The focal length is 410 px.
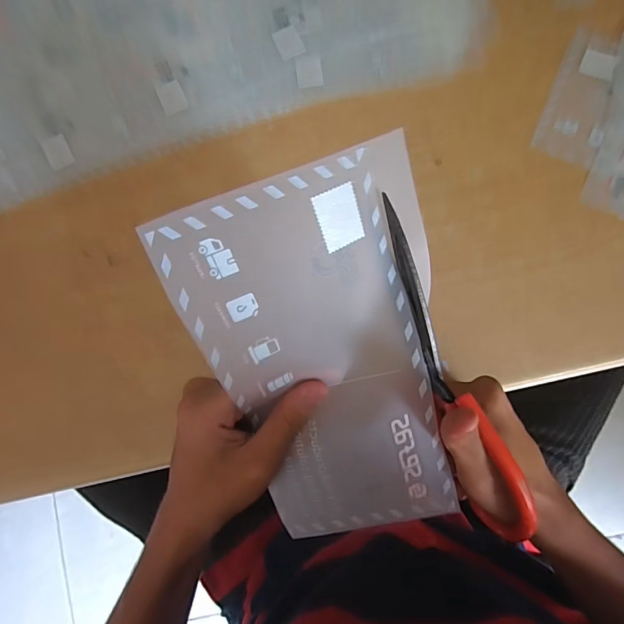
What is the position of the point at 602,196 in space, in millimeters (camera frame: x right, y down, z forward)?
(234, -93, 325)

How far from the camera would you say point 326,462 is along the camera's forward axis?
23.9cm

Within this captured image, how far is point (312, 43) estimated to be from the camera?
14.14 inches

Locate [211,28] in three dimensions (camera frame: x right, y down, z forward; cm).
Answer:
(-8.5, -24.3, 36.9)

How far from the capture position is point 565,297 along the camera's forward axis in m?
0.32

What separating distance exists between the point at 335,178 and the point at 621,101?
29.5 cm

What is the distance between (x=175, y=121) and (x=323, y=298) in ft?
0.83

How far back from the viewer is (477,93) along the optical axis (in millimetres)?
342

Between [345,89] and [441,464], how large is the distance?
30.4cm

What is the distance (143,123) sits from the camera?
37.1 centimetres

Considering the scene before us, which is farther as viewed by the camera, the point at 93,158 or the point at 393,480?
the point at 93,158

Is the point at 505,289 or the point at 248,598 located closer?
the point at 505,289

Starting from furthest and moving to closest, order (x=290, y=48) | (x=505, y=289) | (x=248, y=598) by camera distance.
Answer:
(x=248, y=598) > (x=290, y=48) > (x=505, y=289)

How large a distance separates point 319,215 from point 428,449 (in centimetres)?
14.2

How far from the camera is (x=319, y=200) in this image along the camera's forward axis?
7.58 inches

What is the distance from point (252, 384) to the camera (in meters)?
0.22

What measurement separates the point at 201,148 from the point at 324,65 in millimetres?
125

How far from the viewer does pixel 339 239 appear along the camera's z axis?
204 millimetres

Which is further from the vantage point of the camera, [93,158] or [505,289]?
[93,158]

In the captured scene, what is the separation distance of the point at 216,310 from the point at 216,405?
2.07 inches

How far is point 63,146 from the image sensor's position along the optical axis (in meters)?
0.38

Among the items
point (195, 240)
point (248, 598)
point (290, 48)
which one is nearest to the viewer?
point (195, 240)

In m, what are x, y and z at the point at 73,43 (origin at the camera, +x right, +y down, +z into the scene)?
(-0.209, -0.235, 0.384)
